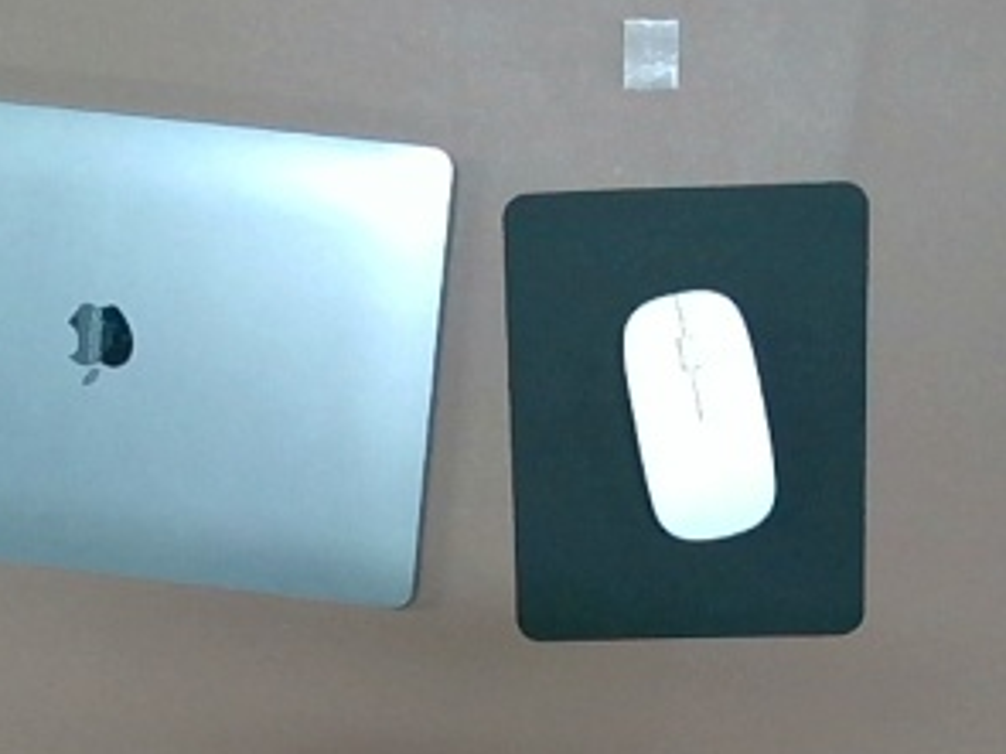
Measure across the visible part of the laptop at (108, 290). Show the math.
Real size: about 20.9 cm
Edges: (80, 568), (127, 117)
Apparent size = sqrt((127 - 80)^2 + (568 - 117)^2) = 453 px
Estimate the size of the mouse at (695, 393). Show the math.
Real size: about 11.2 cm
Edges: (679, 295), (719, 538)
Apparent size = sqrt((719 - 679)^2 + (538 - 295)^2) = 246 px
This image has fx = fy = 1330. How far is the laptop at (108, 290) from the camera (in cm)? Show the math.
Depth = focal length * real size / apparent size = 1330 * 20.9 / 453 = 61.4 cm
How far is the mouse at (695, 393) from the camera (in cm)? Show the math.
Depth = focal length * real size / apparent size = 1330 * 11.2 / 246 = 60.6 cm
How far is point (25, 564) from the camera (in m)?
0.63
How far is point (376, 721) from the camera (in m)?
0.64
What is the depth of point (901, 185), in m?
0.59
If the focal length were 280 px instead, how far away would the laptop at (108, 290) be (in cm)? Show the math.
Depth = focal length * real size / apparent size = 280 * 20.9 / 453 = 12.9 cm
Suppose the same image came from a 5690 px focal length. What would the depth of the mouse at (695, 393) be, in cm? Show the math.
Depth = focal length * real size / apparent size = 5690 * 11.2 / 246 = 259.1 cm
